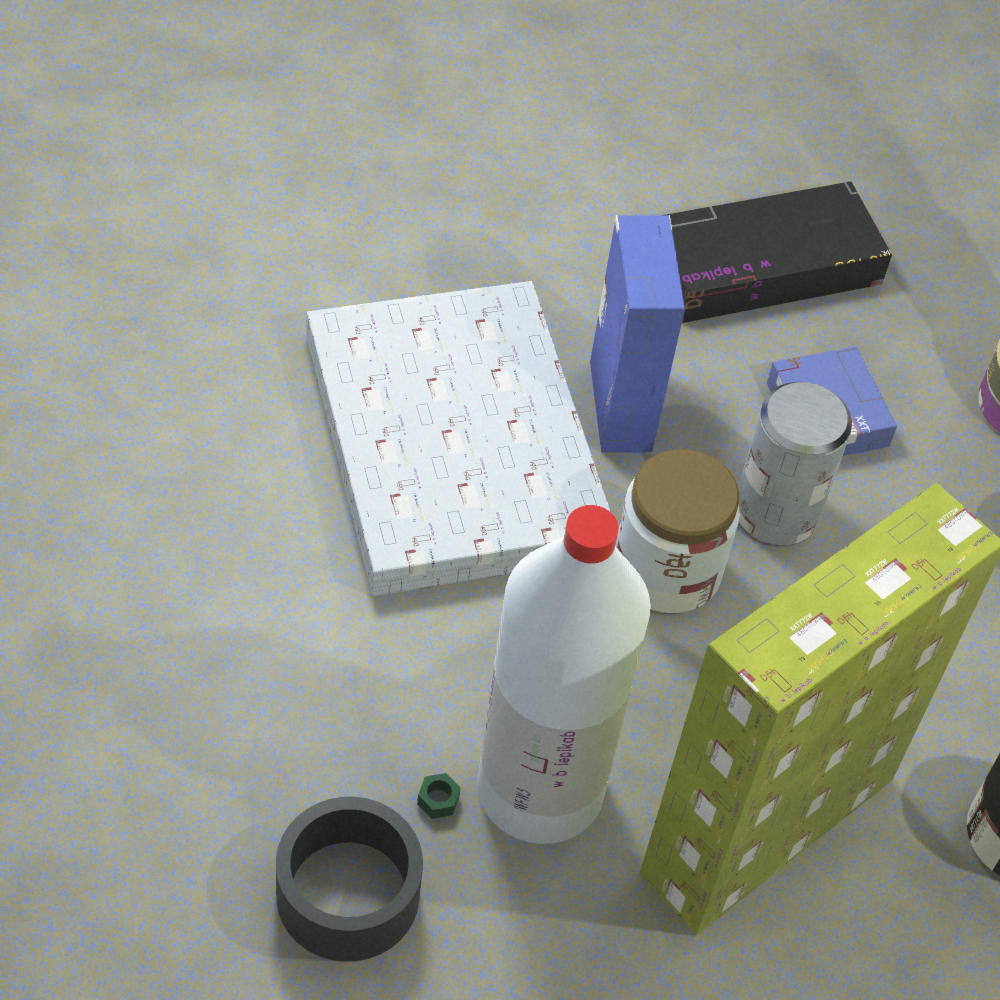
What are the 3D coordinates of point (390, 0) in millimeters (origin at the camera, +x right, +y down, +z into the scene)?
(-99, -452, 1909)

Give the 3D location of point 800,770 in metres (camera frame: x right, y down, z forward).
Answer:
(0.182, 0.164, 1.279)

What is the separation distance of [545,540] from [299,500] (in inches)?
7.50

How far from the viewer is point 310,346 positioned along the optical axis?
165.2cm

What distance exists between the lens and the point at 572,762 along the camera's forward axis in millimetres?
1335

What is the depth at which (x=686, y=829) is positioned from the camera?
4.344 feet

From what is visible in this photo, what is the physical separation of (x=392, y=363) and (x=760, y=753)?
540mm

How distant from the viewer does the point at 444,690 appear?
1.490 meters

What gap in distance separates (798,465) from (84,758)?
21.21 inches

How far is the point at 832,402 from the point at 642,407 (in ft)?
0.486

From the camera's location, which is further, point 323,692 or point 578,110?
point 578,110

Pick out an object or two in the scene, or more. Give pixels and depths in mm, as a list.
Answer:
- jar (679,527): 1463 mm
- box (776,250): 1713 mm

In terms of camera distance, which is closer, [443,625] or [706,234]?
[443,625]

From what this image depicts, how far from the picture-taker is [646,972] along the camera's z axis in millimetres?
1377

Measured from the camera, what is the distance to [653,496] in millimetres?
1477

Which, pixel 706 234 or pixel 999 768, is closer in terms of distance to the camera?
pixel 999 768

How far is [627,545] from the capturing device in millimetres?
1506

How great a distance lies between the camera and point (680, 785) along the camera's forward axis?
4.263 ft
